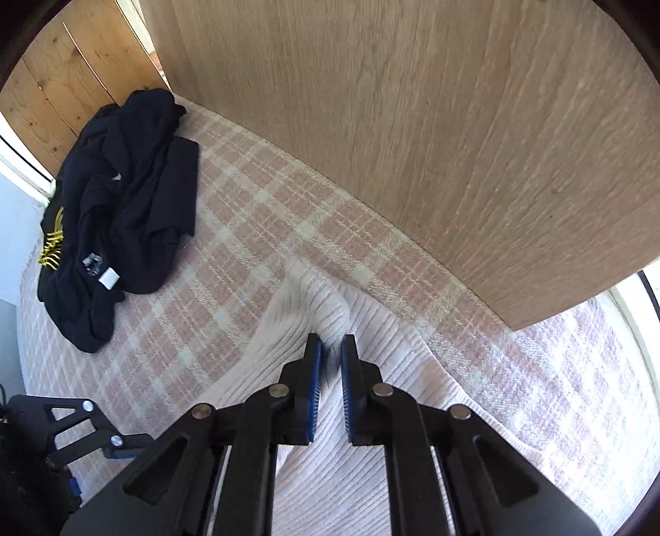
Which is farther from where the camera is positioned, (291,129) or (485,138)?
(291,129)

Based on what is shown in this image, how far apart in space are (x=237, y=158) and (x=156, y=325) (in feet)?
0.54

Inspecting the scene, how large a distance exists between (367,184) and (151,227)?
0.17 metres

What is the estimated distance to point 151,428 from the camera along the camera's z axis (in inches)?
5.71

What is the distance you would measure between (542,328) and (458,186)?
11.7 cm

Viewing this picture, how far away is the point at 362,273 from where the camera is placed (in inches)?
6.29

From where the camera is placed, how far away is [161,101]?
20.4 centimetres

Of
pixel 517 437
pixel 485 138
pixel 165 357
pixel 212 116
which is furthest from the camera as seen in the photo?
pixel 212 116

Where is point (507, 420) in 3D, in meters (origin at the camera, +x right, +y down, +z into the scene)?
(0.114, 0.091, 0.115)

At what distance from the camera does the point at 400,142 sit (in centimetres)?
11.5

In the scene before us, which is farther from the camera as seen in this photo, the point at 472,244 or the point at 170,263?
the point at 170,263

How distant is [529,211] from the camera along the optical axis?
85 millimetres

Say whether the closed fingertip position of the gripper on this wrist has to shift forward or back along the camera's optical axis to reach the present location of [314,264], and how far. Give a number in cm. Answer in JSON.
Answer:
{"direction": "forward", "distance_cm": 3.7}

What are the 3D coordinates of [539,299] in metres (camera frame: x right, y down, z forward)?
(0.120, 0.012, 0.109)

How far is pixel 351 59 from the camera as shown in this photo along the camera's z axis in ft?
0.30

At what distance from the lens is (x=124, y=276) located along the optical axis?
0.564 ft

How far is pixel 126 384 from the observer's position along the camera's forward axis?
0.526ft

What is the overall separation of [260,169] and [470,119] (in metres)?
0.17

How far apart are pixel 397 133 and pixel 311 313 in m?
0.11

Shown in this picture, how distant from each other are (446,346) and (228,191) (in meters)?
0.20

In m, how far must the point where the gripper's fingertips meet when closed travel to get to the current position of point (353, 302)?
0.03

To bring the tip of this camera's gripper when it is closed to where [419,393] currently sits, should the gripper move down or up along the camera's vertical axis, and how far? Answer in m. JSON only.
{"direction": "down", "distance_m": 0.028}

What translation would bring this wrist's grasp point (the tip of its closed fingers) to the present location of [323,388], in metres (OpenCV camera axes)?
(-0.005, 0.025, 0.005)

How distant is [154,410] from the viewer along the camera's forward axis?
0.15 meters

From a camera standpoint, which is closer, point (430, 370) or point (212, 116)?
point (430, 370)

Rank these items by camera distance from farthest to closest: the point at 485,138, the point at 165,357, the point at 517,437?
the point at 165,357
the point at 517,437
the point at 485,138

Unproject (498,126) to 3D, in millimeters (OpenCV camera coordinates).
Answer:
(66, -60, 70)
